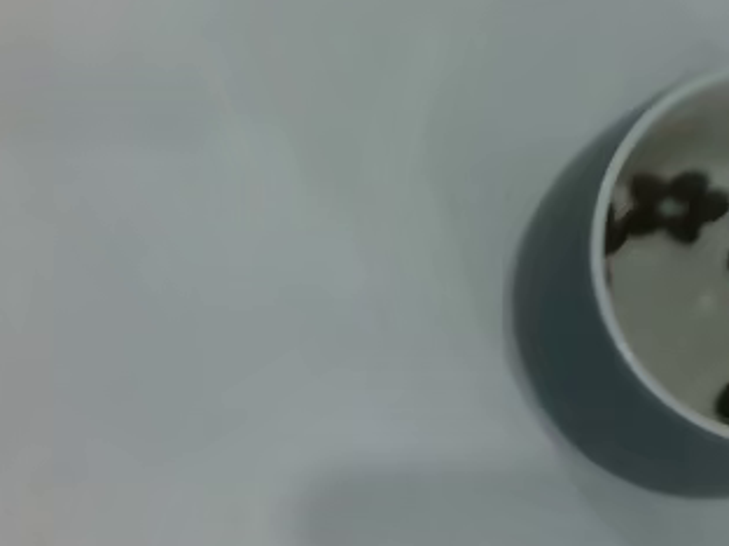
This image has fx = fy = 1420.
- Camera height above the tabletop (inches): 13.9
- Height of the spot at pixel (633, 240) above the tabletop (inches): 0.6
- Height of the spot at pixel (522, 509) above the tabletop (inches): 0.0
